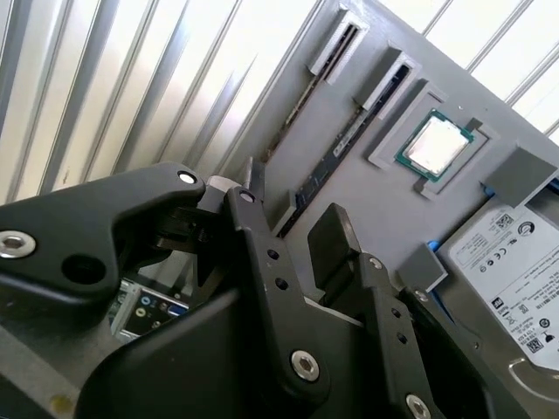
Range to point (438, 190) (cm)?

About 23.8 cm

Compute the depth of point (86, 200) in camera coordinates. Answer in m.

About 0.075 m

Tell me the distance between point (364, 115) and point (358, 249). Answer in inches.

About 4.0 in

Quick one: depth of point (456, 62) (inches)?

About 8.3 in

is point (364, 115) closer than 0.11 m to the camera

No

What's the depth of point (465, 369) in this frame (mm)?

About 90 mm

